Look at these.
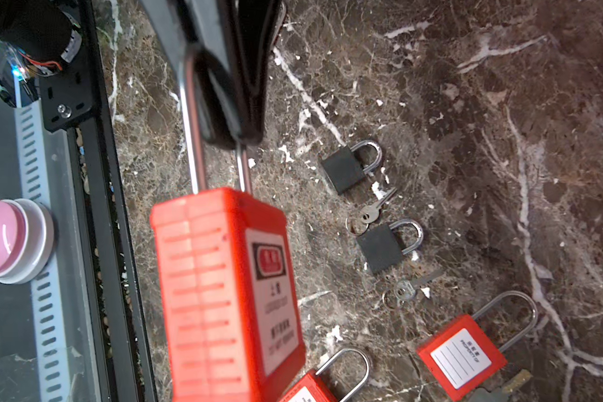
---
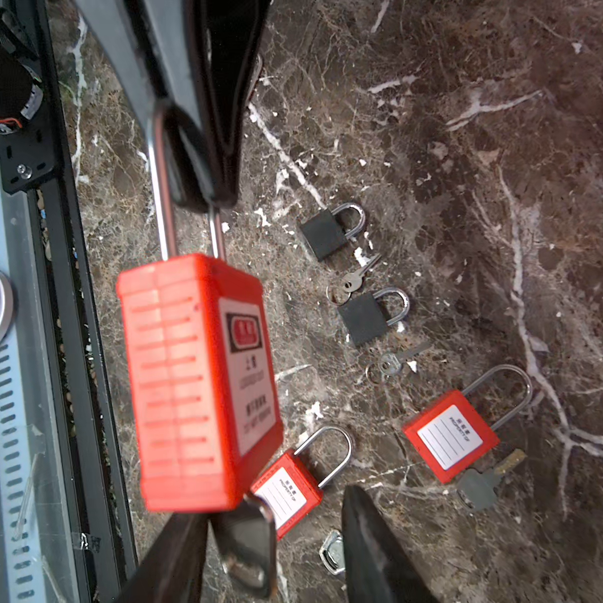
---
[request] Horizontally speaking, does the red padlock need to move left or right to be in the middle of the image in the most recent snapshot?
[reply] left
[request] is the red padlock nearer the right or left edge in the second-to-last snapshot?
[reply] right
